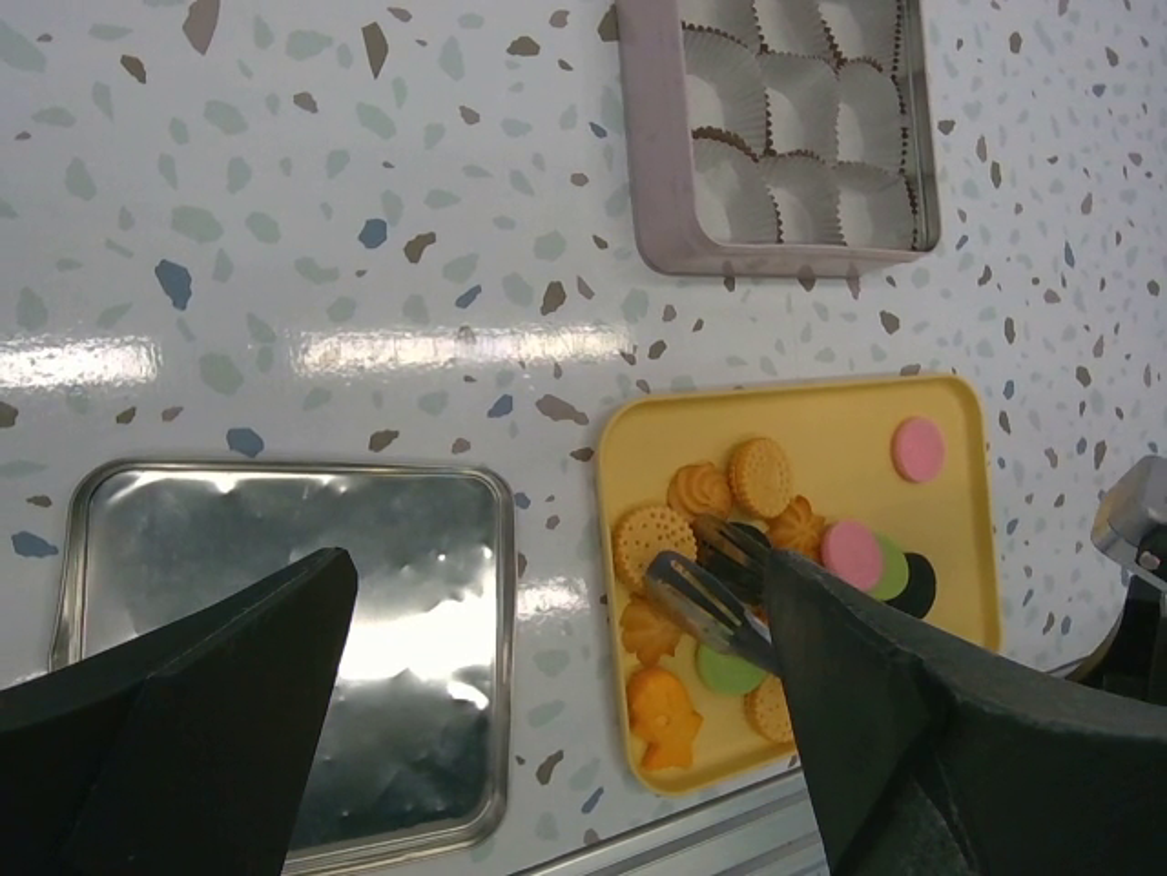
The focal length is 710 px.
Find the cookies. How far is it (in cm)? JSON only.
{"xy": [757, 479], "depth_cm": 40.5}
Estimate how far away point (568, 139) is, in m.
0.384
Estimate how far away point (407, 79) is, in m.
0.347
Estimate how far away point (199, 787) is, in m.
0.088
